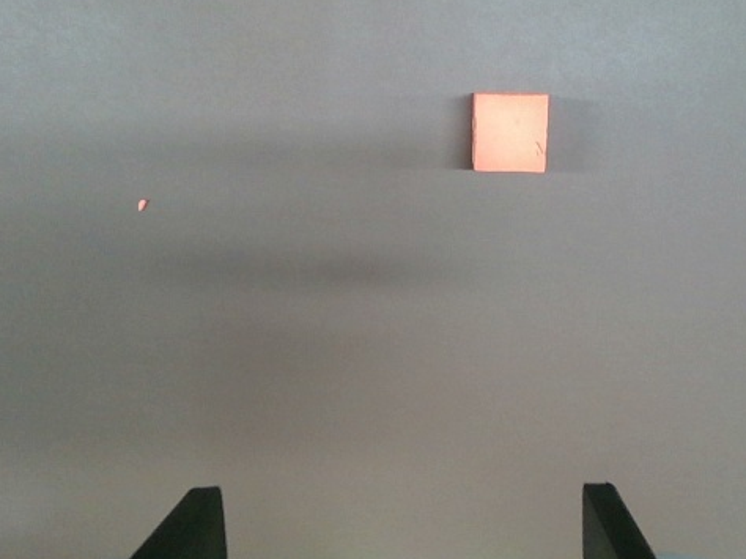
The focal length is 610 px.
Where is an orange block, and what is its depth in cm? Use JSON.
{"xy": [509, 120], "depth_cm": 49.4}
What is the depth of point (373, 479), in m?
0.653
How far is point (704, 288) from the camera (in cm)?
58.6
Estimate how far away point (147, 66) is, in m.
0.545
